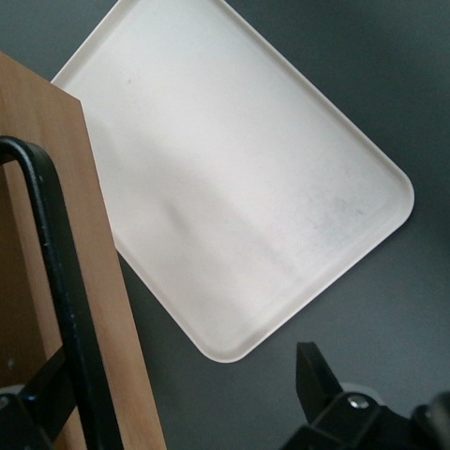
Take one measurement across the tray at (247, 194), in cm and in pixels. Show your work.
True size ~ 38.1 cm
Edges: (101, 23), (324, 288)
Apparent size = sqrt((324 - 101)**2 + (288 - 23)**2) = 346 px
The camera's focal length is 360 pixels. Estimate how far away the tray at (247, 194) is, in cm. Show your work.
Depth = focal length * true size / apparent size = 360 * 38.1 / 346 = 39.6 cm
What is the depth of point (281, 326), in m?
0.38
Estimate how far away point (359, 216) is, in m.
0.35
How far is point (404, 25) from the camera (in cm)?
33.9
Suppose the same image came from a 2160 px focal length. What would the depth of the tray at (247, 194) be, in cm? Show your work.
Depth = focal length * true size / apparent size = 2160 * 38.1 / 346 = 237.8 cm
